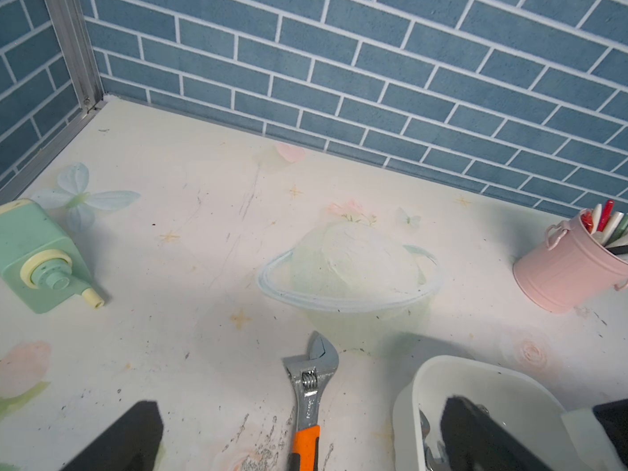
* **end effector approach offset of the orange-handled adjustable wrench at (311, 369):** 15cm
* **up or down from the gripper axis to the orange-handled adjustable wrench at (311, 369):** down
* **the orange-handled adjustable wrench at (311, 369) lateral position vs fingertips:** right 1cm
